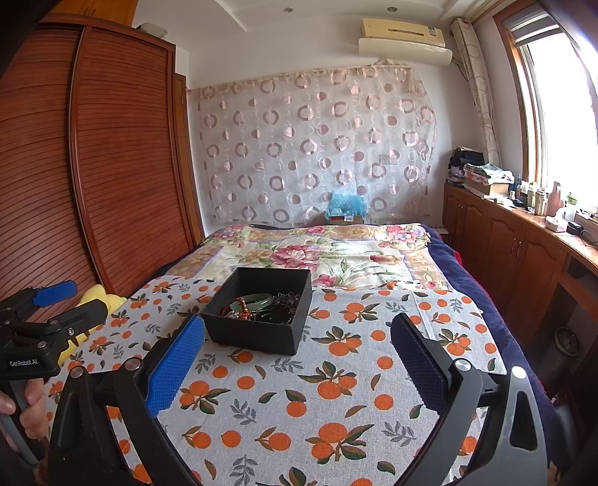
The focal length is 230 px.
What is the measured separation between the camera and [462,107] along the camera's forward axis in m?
1.44

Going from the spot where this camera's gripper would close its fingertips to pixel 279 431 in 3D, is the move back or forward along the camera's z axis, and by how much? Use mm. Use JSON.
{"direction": "forward", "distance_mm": 49}

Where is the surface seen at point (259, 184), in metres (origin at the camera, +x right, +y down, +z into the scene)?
(-0.366, -0.649, 2.113)

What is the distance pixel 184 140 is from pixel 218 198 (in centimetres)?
72.6

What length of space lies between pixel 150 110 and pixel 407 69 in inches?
81.43

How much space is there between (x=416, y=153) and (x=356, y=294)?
1919 mm

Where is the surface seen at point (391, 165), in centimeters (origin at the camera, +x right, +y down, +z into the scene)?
(83.3, -77.3, 184.1)

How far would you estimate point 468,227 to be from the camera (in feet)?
4.72

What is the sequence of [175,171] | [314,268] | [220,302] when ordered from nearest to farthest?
1. [220,302]
2. [314,268]
3. [175,171]

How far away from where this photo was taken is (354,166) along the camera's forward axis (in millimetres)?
1940

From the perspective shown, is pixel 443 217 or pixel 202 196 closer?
pixel 443 217

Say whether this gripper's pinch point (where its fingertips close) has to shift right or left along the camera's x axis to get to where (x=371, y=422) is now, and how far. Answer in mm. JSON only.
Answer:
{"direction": "right", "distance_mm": 72}

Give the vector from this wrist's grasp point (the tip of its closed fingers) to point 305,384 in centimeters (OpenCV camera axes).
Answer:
(0.8, 11.4, 10.3)

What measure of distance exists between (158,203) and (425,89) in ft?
7.55

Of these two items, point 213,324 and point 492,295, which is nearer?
point 213,324

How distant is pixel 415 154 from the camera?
1.74m

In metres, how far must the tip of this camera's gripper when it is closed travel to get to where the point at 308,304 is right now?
0.23

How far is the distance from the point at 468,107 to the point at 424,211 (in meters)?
1.21

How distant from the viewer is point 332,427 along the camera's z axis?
0.18 metres

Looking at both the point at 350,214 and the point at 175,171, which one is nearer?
the point at 175,171

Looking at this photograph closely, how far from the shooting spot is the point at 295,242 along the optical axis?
135.3 cm

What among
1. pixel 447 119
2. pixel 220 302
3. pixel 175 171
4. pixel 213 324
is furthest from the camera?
pixel 447 119

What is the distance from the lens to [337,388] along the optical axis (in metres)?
0.22

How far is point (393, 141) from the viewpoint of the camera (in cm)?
174.3

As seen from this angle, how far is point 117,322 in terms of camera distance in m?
0.33

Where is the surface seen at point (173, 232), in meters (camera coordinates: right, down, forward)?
(-0.732, -0.115, 1.211)

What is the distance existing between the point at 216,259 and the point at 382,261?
2.750 ft
